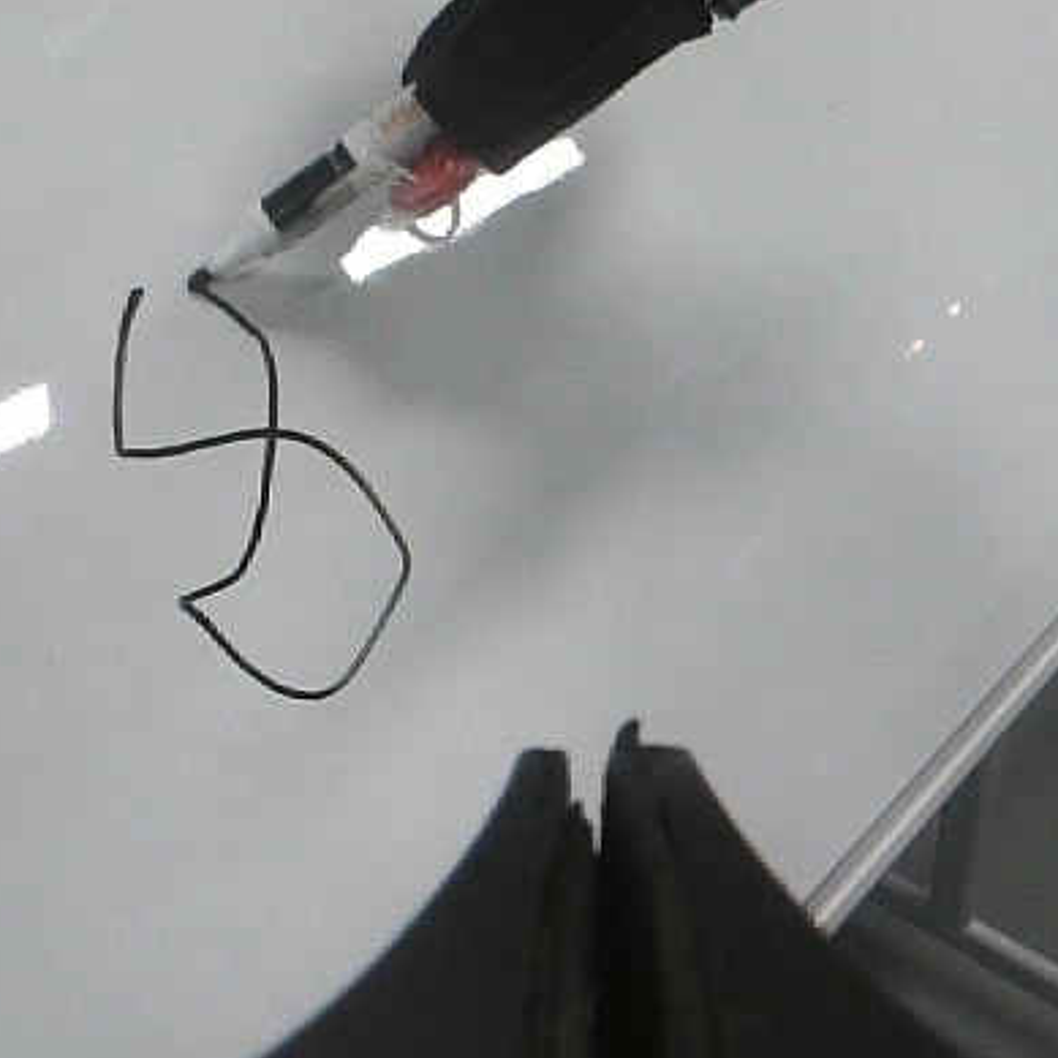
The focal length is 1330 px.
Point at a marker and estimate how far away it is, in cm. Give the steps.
Pixel: (376, 150)
Endpoints: (188, 285), (425, 116)
Apparent size = √((425 - 188)² + (285 - 116)²) = 291 px
Real size ≈ 8.0 cm
Depth = focal length × real size / apparent size = 1330 × 8.0 / 291 = 36.6 cm
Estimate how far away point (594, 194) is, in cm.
44.6
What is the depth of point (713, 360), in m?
0.48
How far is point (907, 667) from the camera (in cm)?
53.8
